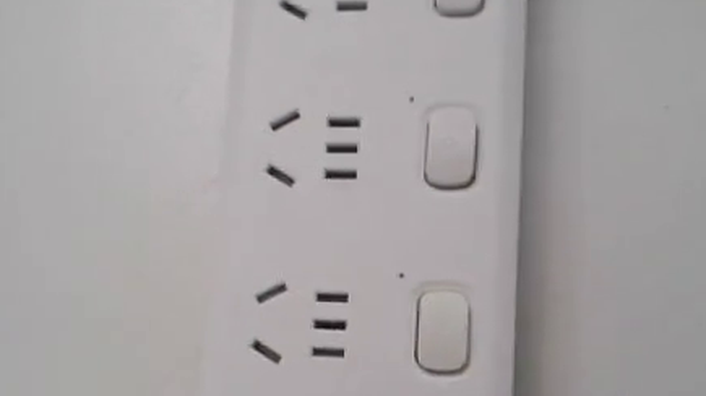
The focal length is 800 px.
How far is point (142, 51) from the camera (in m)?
0.233
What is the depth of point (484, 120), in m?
0.183
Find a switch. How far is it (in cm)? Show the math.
Location: (445, 315)
Endpoints: (443, 291), (443, 374)
Apparent span = 374 - 291 = 83 px
True span ≈ 1.8 cm
Depth = focal length · true span / apparent span = 800 · 1.8 / 83 = 17.3 cm
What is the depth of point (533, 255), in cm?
20.2
